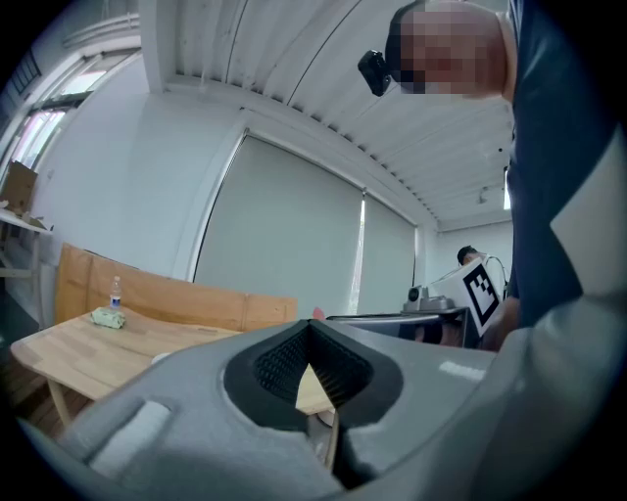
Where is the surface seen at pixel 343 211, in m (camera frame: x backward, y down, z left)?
(-1.850, -0.490, -0.385)

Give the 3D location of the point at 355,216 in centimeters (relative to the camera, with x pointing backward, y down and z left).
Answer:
(-194.8, -45.2, -56.7)

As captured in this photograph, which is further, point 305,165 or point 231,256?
point 305,165

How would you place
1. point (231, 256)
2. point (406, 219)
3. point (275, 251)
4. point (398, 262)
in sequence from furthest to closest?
point (406, 219) > point (398, 262) > point (275, 251) > point (231, 256)

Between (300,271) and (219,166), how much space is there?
1203 mm

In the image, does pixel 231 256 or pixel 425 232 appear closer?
pixel 231 256

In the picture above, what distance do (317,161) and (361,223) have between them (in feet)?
3.33

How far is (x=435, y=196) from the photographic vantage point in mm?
2296

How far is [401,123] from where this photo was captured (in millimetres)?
1298

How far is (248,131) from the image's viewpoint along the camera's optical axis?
1.33 meters

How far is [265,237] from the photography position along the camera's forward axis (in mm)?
1342

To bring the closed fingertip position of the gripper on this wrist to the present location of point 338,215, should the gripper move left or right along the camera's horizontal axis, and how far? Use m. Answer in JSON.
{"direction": "right", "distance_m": 0.303}

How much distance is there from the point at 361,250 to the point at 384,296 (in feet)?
2.87

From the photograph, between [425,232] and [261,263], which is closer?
[261,263]

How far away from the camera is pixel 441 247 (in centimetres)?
299.4

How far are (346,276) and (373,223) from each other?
96.2 centimetres

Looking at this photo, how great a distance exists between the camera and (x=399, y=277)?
7.696ft

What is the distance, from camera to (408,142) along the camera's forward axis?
1509mm

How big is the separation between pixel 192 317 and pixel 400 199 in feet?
9.96

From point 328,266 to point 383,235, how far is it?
3.890ft

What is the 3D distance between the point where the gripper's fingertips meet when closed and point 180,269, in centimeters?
115.5

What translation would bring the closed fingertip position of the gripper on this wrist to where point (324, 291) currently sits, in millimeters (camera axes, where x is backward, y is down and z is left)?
(-1475, 403, -115)

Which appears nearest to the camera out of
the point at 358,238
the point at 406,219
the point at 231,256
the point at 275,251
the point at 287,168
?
the point at 231,256

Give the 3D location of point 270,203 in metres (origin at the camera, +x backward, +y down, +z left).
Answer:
(-1.400, -0.465, 0.423)

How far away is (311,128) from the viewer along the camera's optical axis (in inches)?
56.09

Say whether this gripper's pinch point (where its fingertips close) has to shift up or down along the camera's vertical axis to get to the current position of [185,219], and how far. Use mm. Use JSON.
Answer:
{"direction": "up", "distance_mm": 271}

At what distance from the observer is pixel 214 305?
2.836 feet
